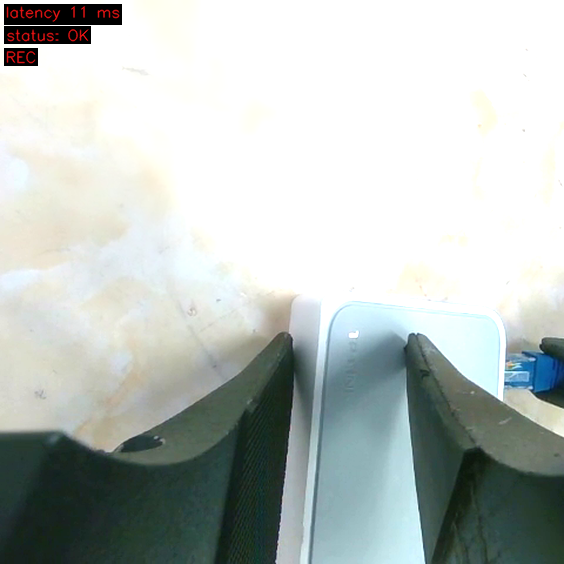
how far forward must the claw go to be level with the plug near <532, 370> 1.3 cm
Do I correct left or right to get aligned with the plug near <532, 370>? right
